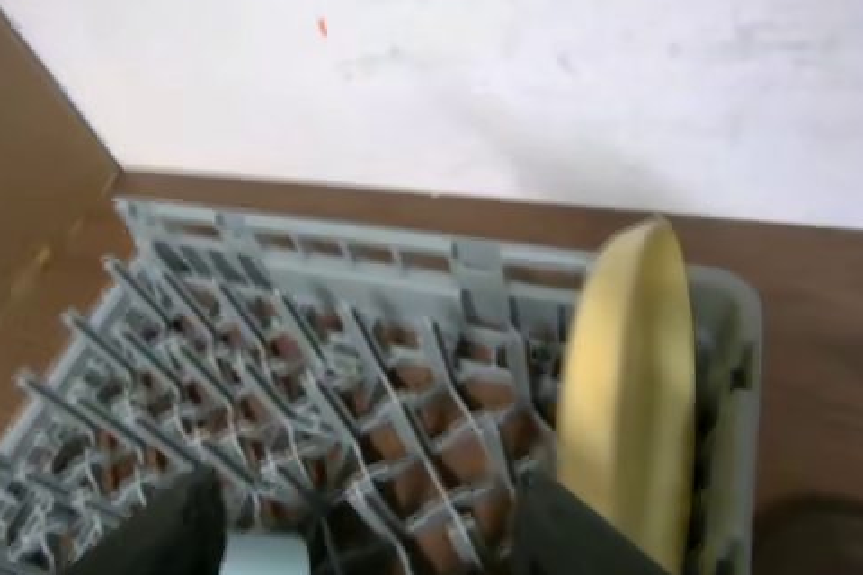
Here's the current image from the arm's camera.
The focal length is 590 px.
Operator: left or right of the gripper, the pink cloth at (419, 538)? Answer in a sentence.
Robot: I can't see the pink cloth here.
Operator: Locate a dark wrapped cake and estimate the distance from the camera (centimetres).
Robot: This image doesn't seem to have a dark wrapped cake in it.
